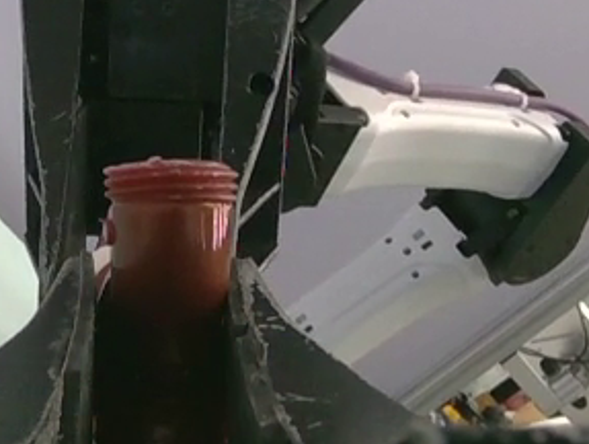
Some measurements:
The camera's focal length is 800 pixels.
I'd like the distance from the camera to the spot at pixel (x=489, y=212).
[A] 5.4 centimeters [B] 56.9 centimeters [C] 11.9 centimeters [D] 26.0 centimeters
[B] 56.9 centimeters
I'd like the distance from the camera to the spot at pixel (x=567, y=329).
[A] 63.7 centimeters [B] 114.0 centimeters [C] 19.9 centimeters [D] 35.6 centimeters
[B] 114.0 centimeters
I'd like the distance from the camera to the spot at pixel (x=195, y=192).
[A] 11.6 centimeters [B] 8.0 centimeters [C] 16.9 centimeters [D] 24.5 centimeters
[A] 11.6 centimeters
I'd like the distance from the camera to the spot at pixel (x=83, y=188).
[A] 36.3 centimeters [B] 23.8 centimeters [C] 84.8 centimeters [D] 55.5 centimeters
[B] 23.8 centimeters
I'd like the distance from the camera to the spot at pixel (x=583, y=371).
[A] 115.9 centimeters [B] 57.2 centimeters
[A] 115.9 centimeters
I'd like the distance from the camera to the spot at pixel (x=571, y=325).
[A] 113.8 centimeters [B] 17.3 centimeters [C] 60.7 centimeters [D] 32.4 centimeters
[A] 113.8 centimeters
